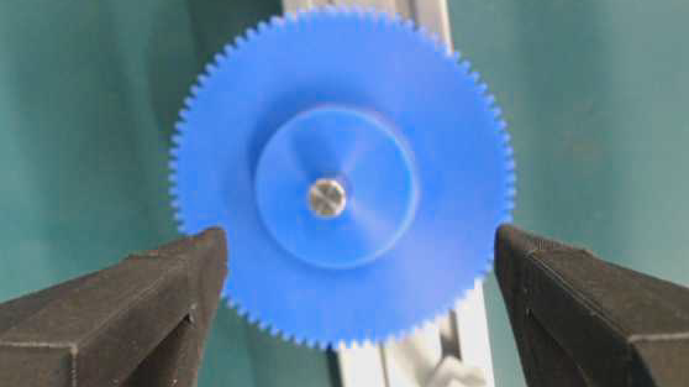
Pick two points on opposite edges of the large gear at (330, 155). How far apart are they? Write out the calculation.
Physical size ≈ 12.3 cm
Edge pixels: (248, 30), (437, 315)
Size in the image = sqrt((437 - 248)^2 + (315 - 30)^2) = 342 px
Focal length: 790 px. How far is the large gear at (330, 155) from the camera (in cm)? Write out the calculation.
Distance from the camera = focal length * physical size / size in the image = 790 * 12.3 / 342 = 28.4 cm
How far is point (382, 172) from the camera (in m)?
0.273
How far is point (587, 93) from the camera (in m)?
0.320
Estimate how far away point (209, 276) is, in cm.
15.4
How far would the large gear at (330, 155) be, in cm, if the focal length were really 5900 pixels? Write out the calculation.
Distance from the camera = focal length * physical size / size in the image = 5900 * 12.3 / 342 = 212.2 cm
